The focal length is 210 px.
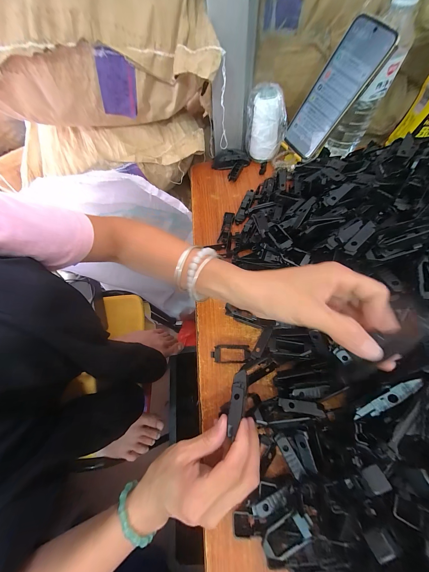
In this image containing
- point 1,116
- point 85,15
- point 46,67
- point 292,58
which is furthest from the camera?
point 1,116

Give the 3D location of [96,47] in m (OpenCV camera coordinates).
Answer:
(-0.168, -0.339, 0.296)

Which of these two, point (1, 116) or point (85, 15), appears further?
point (1, 116)

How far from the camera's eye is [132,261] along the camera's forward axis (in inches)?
10.50

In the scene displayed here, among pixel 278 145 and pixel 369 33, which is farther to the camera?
pixel 278 145

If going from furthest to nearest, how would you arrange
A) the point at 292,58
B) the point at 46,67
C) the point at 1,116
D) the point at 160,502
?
the point at 1,116
the point at 292,58
the point at 46,67
the point at 160,502

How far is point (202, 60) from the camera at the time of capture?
0.939ft

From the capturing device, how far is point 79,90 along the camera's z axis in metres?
0.34

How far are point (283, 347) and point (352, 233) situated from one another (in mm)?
152

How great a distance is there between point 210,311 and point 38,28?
17.56 inches

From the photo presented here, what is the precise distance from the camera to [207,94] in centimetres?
37.4

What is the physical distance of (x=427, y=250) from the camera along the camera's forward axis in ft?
0.68

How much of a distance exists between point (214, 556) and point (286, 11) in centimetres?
72.0

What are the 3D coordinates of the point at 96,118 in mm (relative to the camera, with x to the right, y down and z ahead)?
(-225, -318, 395)

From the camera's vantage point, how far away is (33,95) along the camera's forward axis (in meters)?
0.34

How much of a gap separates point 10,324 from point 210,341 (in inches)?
8.01

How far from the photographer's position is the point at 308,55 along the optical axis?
1.239ft

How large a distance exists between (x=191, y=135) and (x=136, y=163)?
132mm

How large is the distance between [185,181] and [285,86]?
316mm

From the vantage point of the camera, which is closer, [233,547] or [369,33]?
[233,547]

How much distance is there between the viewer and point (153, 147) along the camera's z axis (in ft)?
1.49

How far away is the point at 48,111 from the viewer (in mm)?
359

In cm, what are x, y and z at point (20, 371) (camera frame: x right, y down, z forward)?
(-16.4, 7.2, 17.5)
